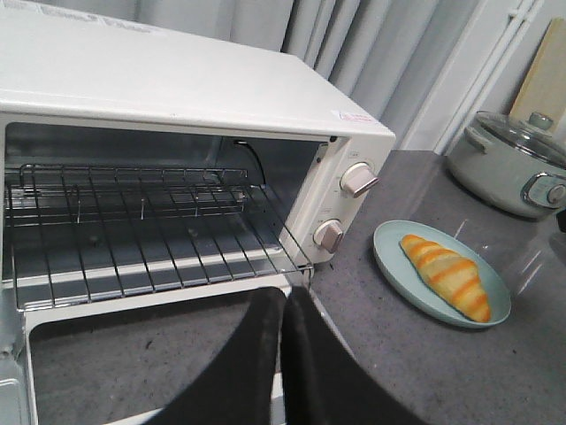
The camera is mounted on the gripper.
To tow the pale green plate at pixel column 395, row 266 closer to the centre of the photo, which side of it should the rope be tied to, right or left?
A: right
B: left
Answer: B: left
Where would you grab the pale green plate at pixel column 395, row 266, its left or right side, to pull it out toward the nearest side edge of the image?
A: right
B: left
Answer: A: right
